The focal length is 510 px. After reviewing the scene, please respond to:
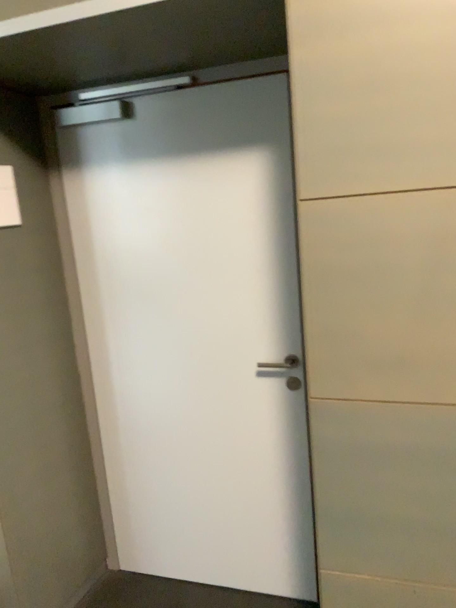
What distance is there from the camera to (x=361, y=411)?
50.6 inches

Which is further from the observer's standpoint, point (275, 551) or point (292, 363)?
point (275, 551)

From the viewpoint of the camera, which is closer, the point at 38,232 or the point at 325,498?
the point at 325,498

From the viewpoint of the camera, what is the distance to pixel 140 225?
1925 millimetres

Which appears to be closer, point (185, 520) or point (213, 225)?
point (213, 225)

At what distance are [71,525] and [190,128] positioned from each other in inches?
63.9

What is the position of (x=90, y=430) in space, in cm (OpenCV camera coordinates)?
(-58, 56, 216)

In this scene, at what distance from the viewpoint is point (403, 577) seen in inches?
53.0

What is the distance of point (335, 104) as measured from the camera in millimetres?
1155

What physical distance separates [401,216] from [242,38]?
0.73 meters

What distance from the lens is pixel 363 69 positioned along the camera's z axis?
1.12m

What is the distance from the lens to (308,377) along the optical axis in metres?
1.35

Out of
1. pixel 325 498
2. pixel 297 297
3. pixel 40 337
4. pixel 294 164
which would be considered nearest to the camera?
pixel 294 164

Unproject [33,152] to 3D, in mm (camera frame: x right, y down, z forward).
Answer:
(-710, -533, 1872)

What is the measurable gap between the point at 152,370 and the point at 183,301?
0.33 metres

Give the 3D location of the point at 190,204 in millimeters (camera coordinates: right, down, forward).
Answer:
(-134, -337, 1846)

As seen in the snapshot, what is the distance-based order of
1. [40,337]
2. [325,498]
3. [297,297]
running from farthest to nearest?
[40,337] → [297,297] → [325,498]

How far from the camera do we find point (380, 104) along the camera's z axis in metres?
1.12

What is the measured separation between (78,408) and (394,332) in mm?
1395

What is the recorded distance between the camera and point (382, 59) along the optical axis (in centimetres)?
110

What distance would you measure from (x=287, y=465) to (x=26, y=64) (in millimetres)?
1638

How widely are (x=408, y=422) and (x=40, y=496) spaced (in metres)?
1.39

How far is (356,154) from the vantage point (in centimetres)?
116
